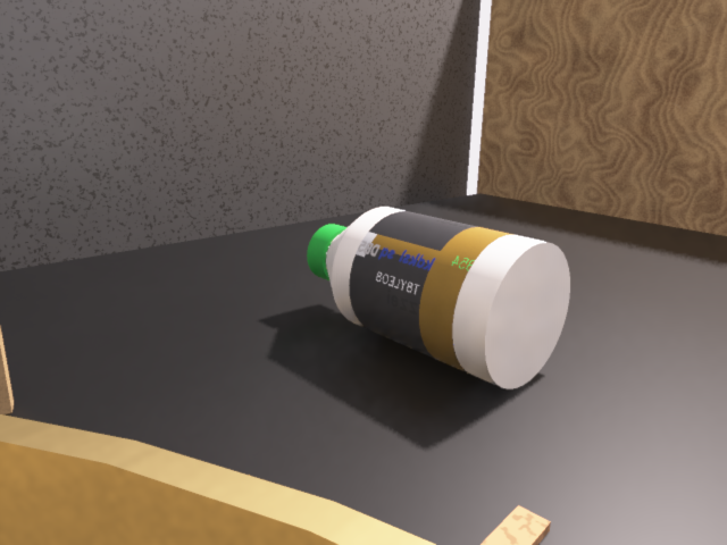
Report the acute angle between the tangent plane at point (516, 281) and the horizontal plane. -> About 90 deg.
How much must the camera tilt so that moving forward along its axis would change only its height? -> About 73 deg.
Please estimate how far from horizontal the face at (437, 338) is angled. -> About 72 deg.
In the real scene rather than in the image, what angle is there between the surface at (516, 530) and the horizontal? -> About 0 deg.
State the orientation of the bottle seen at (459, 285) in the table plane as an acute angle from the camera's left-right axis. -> About 47 deg.
